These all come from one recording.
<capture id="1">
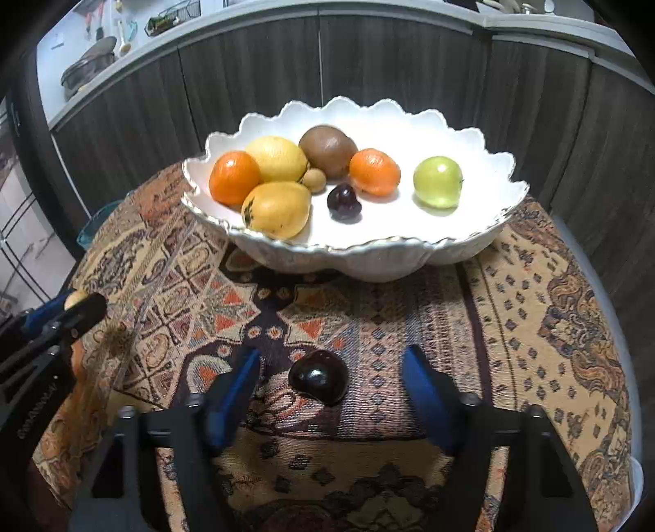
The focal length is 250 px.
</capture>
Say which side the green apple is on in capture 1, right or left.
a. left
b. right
b

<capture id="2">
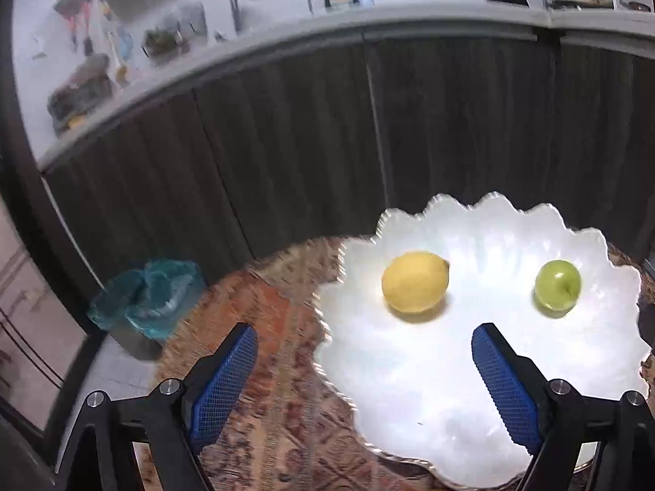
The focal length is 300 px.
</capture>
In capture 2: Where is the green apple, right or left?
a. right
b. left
a

